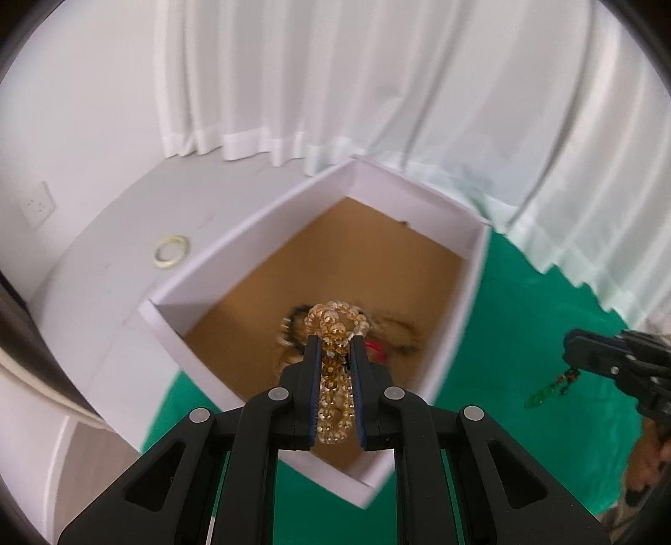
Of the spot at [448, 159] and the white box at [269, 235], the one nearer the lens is the white box at [269, 235].
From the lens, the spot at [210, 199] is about 0.548 meters away.
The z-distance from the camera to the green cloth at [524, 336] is 0.390 meters.
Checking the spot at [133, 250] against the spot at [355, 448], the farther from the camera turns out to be the spot at [133, 250].
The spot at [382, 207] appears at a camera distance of 0.542 meters.
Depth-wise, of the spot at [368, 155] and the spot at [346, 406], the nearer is the spot at [346, 406].
